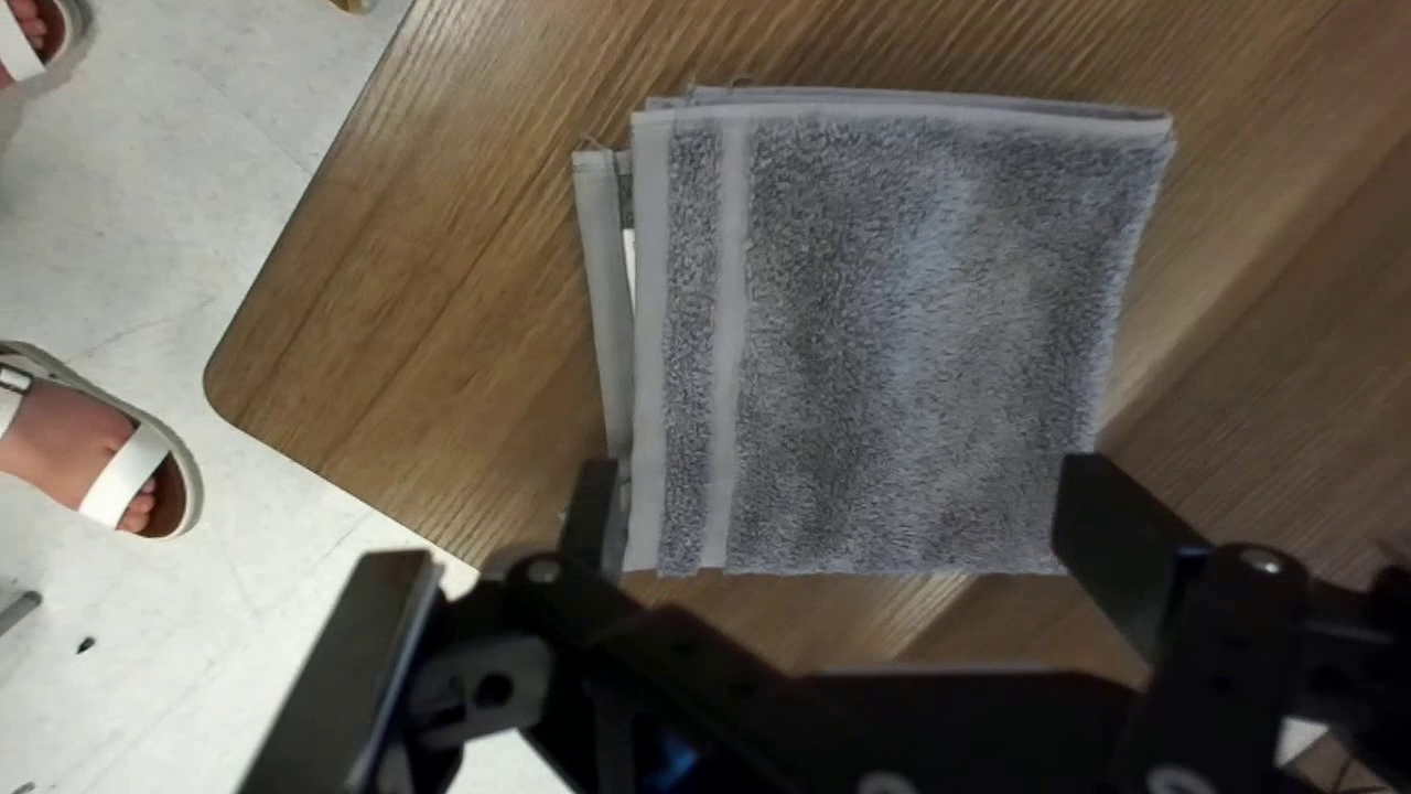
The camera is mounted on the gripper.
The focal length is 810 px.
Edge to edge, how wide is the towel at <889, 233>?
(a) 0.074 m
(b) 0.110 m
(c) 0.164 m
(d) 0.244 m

c

